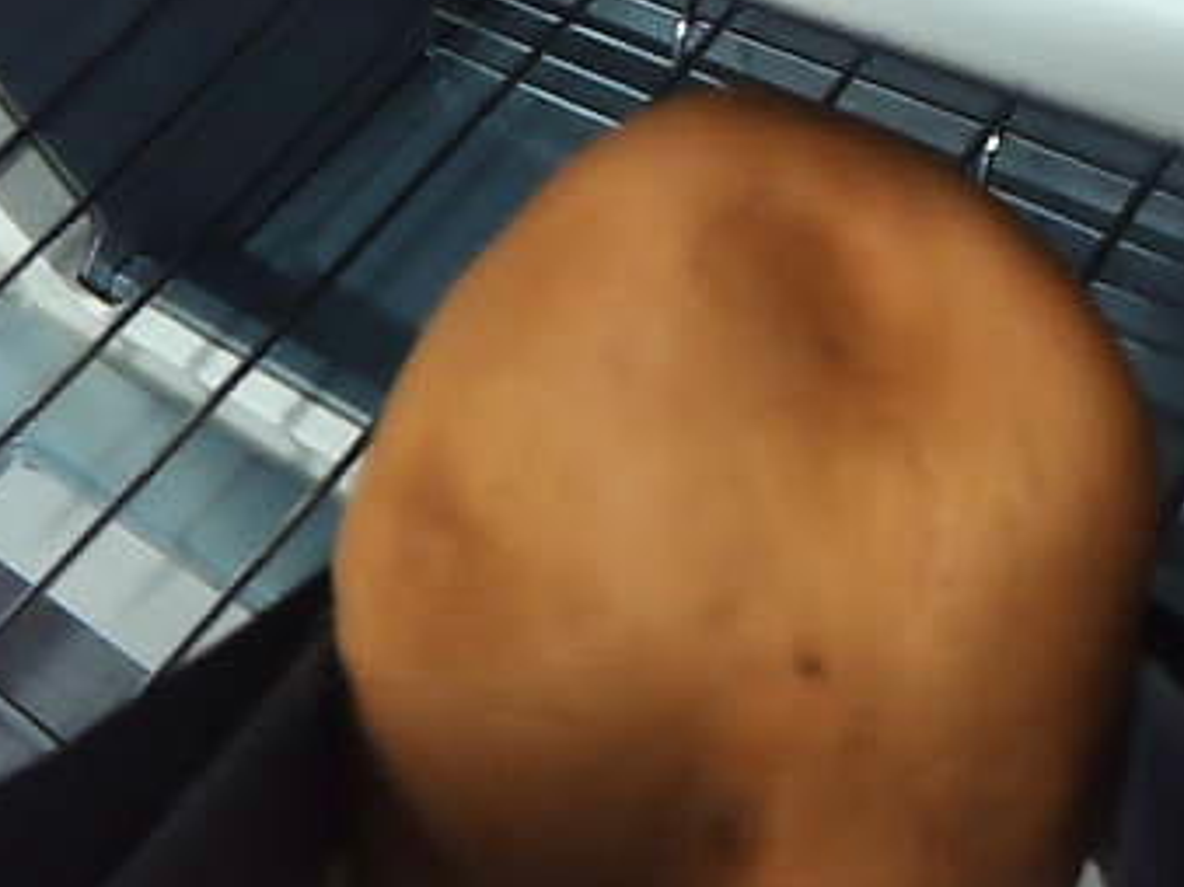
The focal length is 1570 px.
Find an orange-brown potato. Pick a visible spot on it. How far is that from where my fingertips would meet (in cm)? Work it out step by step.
Where the fingertips would meet: at (736, 605), depth ≈ 13.4 cm
Orange-brown potato: at (745, 550), depth ≈ 9.5 cm
Forward = object depth - fingertip depth = 9.5 - 13.4 = -3.9 cm
Right of the fingertips ≈ 0.1 cm
Down from the fingertips ≈ -1.1 cm
Total distance = √(forward² + right² + down²) = √((-3.9)² + 0.1² + (-1.1)²) = 4.1 cm
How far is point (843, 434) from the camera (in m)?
0.098
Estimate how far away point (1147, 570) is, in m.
0.110
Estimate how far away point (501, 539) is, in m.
0.098
